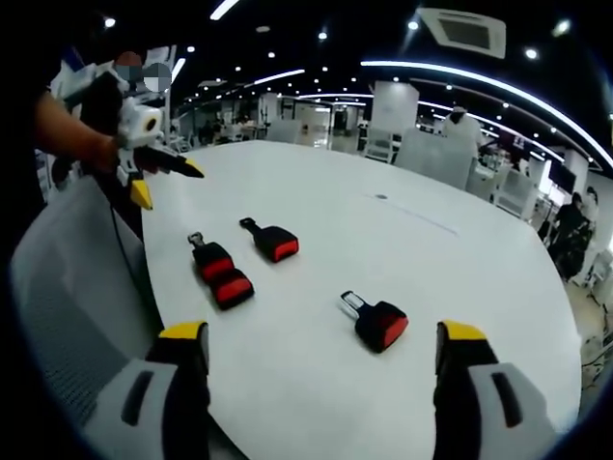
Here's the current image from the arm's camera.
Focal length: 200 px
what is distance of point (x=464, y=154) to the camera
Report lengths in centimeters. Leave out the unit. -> 83.0
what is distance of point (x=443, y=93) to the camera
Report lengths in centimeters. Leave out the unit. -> 364.0
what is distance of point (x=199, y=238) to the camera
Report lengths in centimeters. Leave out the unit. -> 35.3
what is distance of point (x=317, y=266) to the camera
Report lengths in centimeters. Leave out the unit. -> 31.3
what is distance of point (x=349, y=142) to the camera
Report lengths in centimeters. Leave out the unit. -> 536.7
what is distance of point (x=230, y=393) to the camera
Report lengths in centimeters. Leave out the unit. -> 13.7
